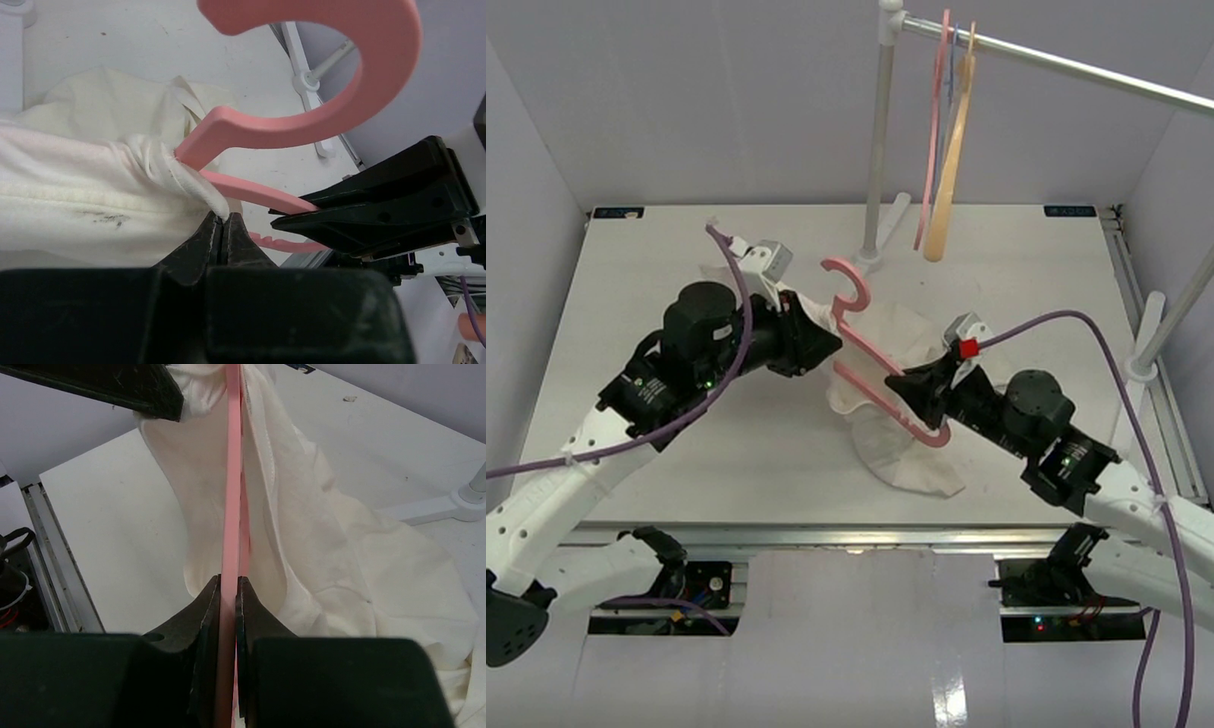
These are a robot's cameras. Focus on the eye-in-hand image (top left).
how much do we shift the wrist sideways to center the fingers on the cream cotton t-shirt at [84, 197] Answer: Maybe 6.8cm left.
